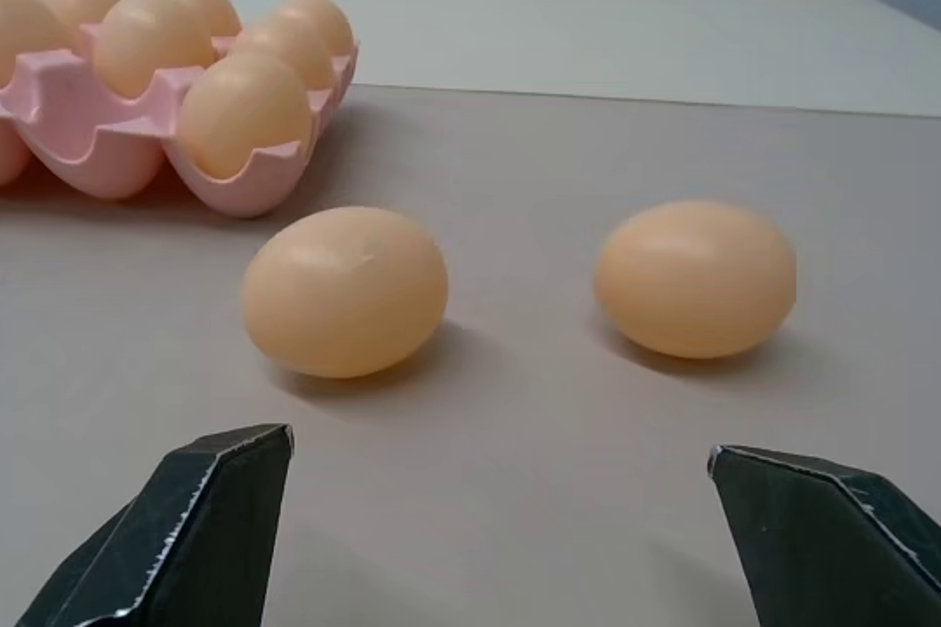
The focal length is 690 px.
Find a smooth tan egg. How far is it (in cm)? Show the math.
Pixel: (344, 295)
Endpoints: (243, 292), (446, 292)
Size in the image = 446 - 243 = 203 px
Actual size ~ 4.7 cm
Depth = focal length * actual size / size in the image = 690 * 4.7 / 203 = 16.0 cm
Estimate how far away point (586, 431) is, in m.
0.156
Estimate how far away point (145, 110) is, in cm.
22.2
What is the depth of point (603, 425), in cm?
15.8
